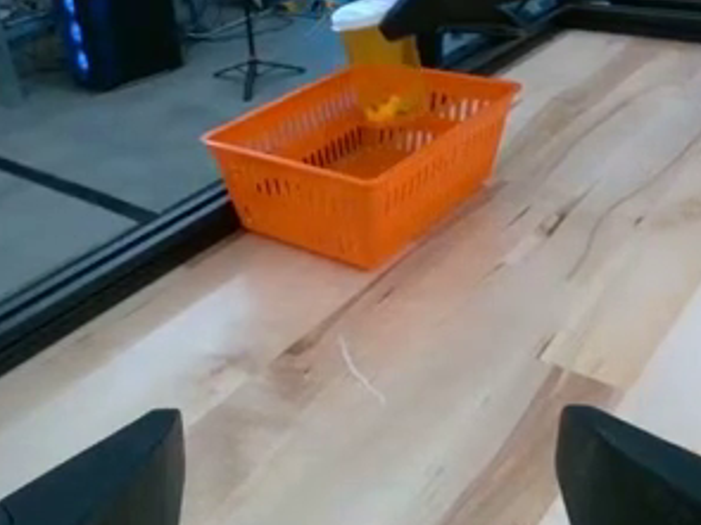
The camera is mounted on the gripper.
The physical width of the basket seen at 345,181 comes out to 6.5 inches.
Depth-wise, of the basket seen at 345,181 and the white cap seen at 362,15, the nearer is the basket.
